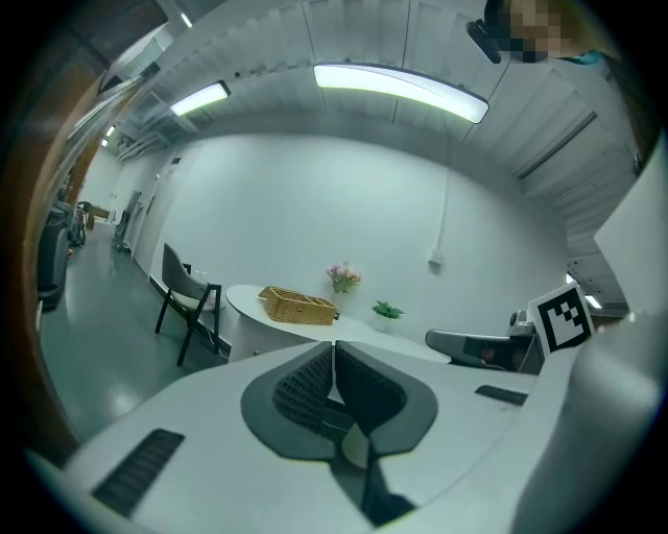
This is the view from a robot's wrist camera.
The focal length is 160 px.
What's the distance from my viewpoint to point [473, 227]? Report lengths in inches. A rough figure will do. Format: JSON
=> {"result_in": 41}
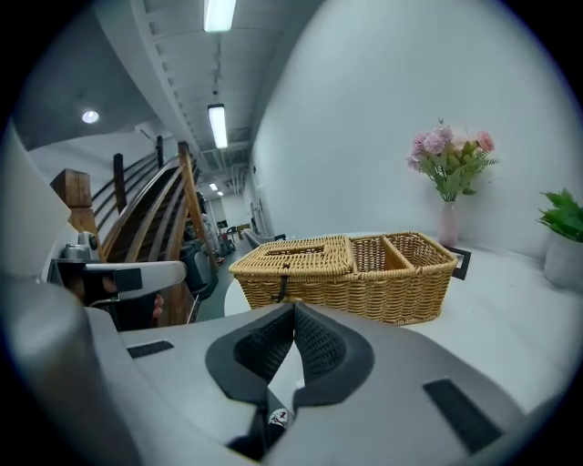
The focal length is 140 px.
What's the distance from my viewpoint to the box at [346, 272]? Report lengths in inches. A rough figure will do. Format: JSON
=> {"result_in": 6}
